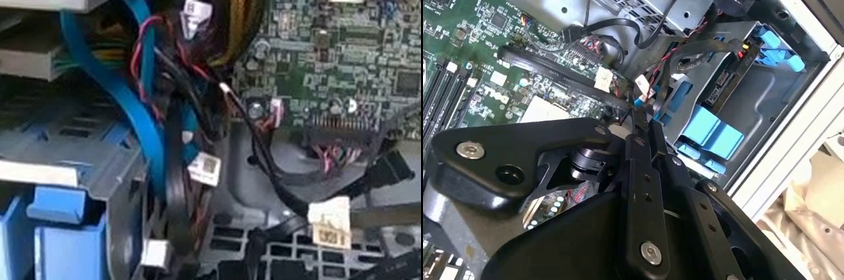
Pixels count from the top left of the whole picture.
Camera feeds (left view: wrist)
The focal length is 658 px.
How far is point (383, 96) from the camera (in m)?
0.32
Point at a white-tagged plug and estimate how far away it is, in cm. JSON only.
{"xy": [327, 221], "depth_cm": 22.3}
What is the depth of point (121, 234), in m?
0.22
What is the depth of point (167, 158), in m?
0.24
